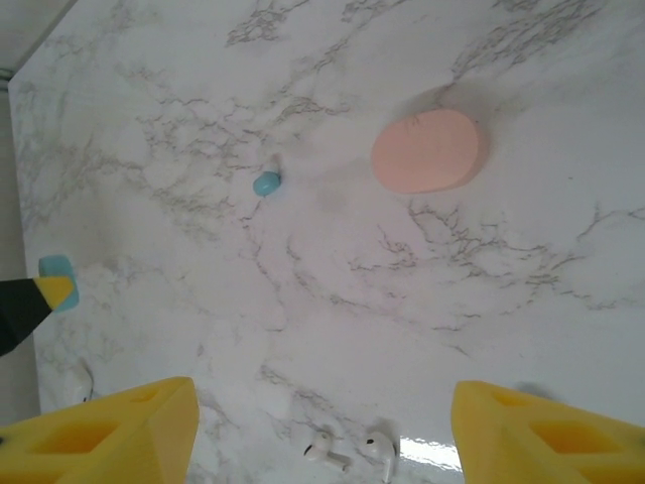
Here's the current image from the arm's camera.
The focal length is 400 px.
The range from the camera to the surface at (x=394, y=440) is 25 centimetres.
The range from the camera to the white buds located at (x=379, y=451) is 24 centimetres.
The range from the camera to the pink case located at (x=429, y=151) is 20 centimetres.
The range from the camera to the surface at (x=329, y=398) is 28 centimetres.
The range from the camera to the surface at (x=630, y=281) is 17 centimetres.
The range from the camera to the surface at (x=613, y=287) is 18 centimetres.
